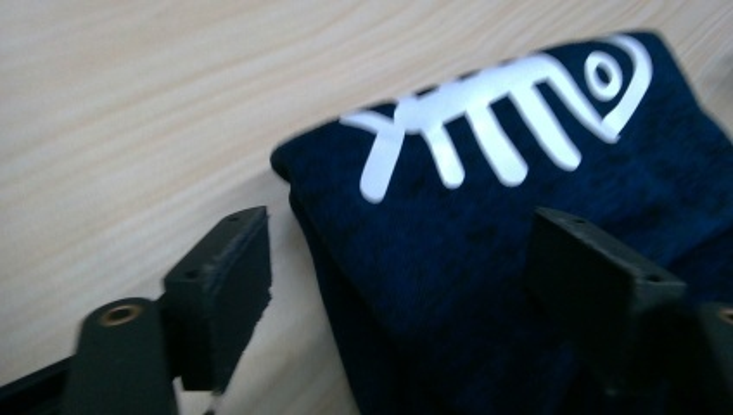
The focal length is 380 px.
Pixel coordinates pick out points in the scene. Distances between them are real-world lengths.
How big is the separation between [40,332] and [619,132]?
0.832ft

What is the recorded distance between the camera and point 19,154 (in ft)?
0.504

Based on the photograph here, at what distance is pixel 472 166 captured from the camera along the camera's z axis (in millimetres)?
165

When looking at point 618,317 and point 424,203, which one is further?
point 424,203

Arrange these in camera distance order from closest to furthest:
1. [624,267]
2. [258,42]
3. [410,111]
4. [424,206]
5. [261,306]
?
1. [624,267]
2. [261,306]
3. [424,206]
4. [410,111]
5. [258,42]

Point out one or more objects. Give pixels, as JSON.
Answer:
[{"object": "cloth", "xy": [519, 260]}]

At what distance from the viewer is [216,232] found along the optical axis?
0.277 feet

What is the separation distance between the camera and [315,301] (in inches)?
5.40

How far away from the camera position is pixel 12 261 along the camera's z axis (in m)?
0.134

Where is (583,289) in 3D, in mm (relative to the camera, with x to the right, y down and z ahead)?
(46, 17, 78)

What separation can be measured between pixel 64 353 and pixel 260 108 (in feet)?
0.402

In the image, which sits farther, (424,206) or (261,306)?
(424,206)

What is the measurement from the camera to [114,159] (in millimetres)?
158

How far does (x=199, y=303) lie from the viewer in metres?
0.065

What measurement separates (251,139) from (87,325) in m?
0.123

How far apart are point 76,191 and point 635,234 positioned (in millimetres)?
236

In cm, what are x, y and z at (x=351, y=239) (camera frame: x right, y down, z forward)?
(-0.5, 1.1, 13.2)

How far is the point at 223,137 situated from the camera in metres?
0.170
